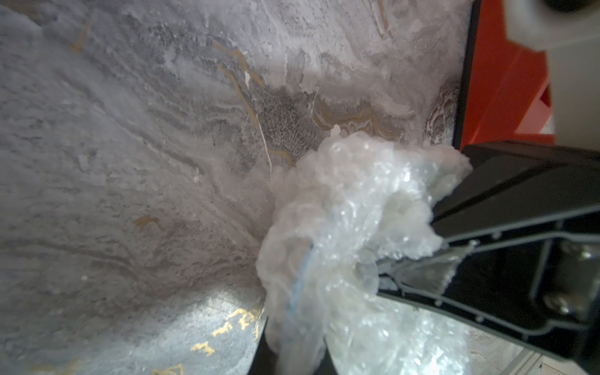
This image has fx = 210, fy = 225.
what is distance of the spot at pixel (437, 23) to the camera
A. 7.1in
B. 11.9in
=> A.
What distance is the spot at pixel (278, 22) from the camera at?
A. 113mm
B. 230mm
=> A.
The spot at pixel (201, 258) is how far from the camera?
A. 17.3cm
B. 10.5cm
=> B.
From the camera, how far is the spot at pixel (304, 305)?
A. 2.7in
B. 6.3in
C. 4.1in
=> A.
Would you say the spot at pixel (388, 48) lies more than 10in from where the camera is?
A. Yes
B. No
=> B.
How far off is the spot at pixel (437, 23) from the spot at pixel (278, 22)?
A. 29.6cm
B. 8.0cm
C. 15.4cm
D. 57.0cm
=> C.
